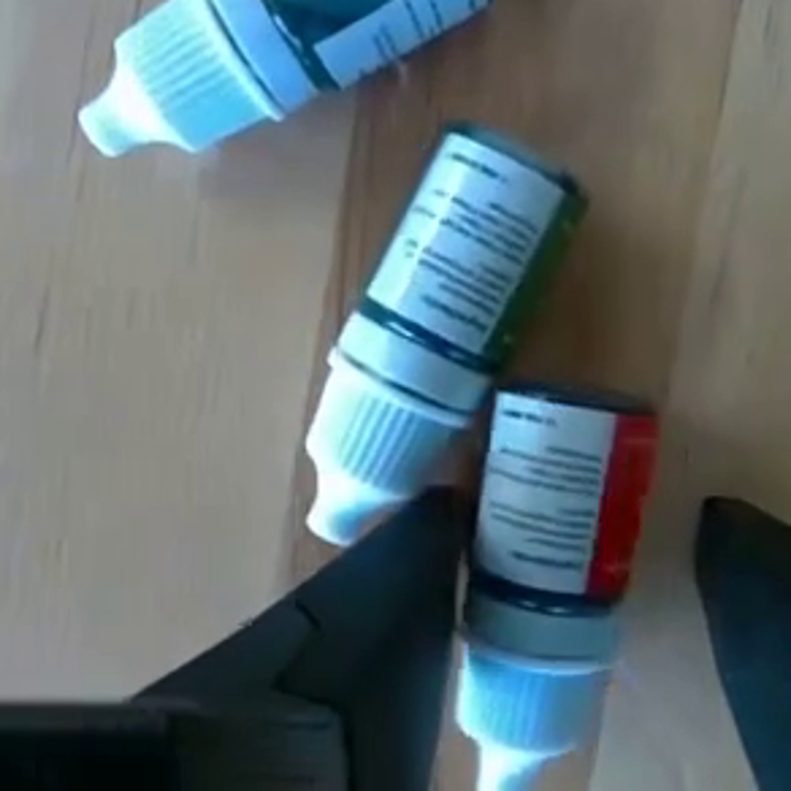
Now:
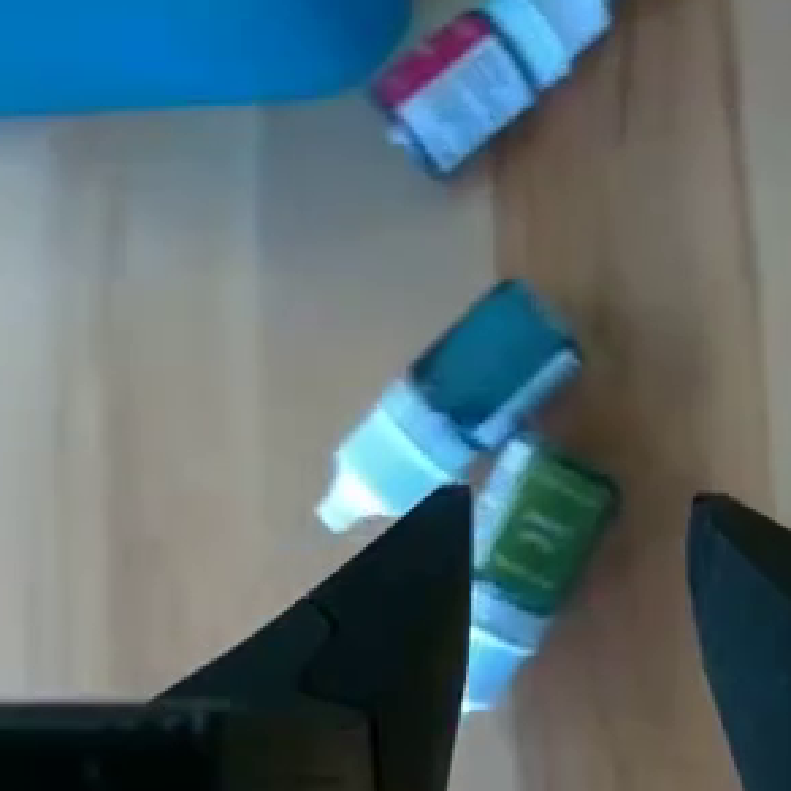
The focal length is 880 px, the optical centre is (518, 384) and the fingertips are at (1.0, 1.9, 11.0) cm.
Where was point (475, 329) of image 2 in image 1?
out of view
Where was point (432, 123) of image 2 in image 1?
out of view
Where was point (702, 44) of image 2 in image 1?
out of view
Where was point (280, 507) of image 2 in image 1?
[28, 99]
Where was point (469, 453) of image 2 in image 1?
[311, 78]
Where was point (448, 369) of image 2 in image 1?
out of view
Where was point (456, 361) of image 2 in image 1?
out of view
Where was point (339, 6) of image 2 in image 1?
out of view
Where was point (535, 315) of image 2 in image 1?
out of view
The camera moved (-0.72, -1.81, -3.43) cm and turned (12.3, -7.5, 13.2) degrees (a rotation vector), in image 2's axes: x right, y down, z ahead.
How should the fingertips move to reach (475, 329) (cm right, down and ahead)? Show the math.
In image 1: out of view, so can't triangulate
Depth by eye ≈ 13.5 cm
Right of the camera = (x − centre x) × depth / focal length = (475 − 518) × 13.5 / 880 = -0.7 cm
Down from the camera = (y − centre y) × depth / focal length = (329 − 384) × 13.5 / 880 = -0.8 cm
Offset = (right, down, depth) − fingertips = (-0.7, -0.8, 13.5) − (1.0, 1.9, 11.0) = (-1.7, -2.7, 2.5) cm
Would closing now pinch that exact spot? no
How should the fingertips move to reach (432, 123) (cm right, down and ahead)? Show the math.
In image 1: out of view, so can't triangulate
Depth by eye ≈ 14.1 cm
Right of the camera = (x − centre x) × depth / focal length = (432 − 518) × 14.1 / 880 = -1.4 cm
Down from the camera = (y − centre y) × depth / focal length = (123 − 384) × 14.1 / 880 = -4.2 cm
Offset = (right, down, depth) − fingertips = (-1.4, -4.2, 14.1) − (1.0, 1.9, 11.0) = (-2.4, -6.1, 3.1) cm
Would closing now pinch that exact spot? no
